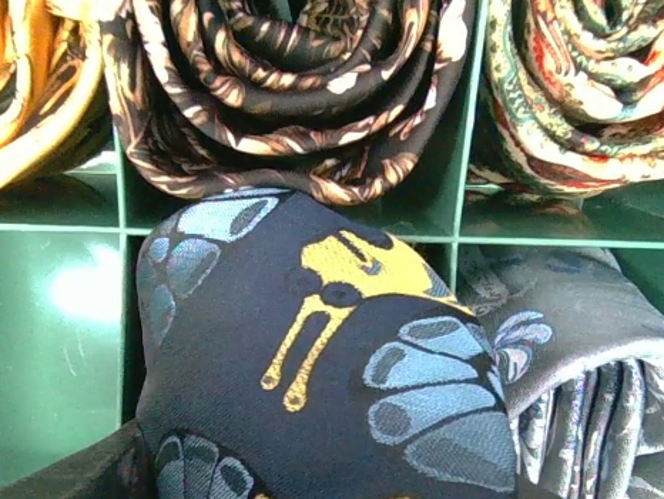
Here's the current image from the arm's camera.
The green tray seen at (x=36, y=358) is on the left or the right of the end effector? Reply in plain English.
With respect to the fingers, the green tray seen at (x=36, y=358) is located on the left.
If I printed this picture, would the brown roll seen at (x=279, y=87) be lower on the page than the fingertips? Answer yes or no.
No.
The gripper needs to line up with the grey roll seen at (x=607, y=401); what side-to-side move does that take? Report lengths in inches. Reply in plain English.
The lateral shift required before the jaws line up with the grey roll seen at (x=607, y=401) is 2.9 in to the right.
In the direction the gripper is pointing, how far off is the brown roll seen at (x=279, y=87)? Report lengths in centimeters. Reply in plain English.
To be level with the brown roll seen at (x=279, y=87), the gripper must still advance 1.9 cm.
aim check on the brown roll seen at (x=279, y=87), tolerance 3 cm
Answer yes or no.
No.
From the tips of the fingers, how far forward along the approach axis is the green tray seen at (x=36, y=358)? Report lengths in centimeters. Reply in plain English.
The axial distance from the jaws to the green tray seen at (x=36, y=358) is 2.9 cm.
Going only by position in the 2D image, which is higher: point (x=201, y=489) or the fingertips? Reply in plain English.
In the 2D image, the fingertips appear higher than point (x=201, y=489).
